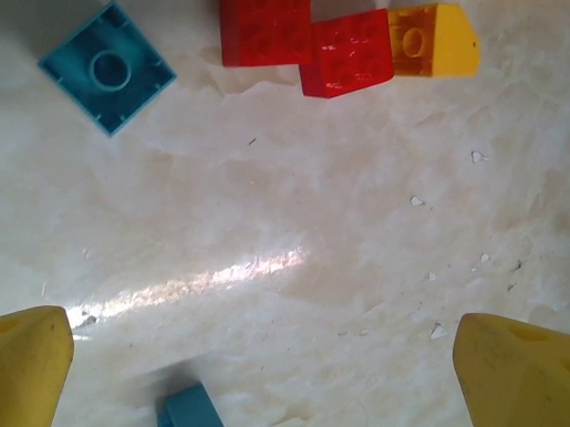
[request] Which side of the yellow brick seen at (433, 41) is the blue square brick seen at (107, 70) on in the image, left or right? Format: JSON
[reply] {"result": "left"}
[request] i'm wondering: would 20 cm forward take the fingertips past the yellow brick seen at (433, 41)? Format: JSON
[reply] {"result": true}
